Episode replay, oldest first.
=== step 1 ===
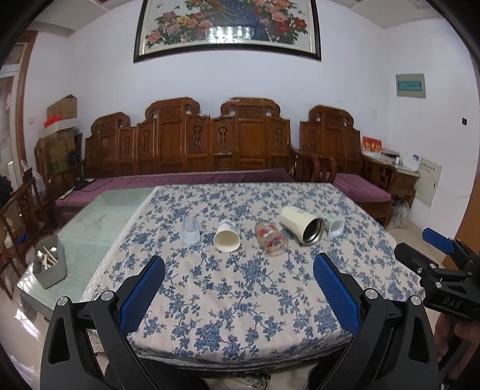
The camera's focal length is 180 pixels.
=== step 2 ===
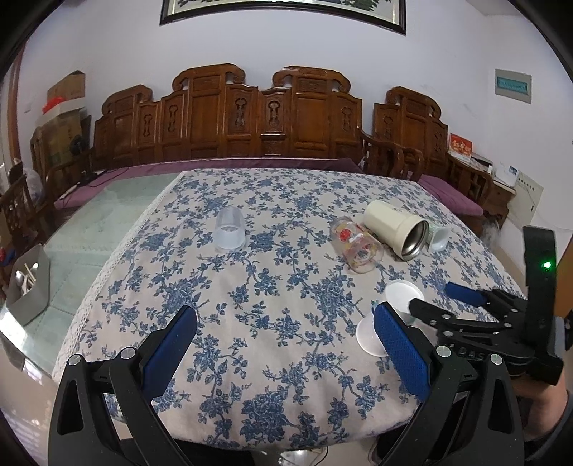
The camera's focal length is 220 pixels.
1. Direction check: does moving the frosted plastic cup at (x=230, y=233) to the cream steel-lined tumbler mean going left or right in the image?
right
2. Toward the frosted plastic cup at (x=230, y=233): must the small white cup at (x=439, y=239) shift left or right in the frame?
left
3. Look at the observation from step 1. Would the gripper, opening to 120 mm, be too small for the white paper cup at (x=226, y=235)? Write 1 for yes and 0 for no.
0
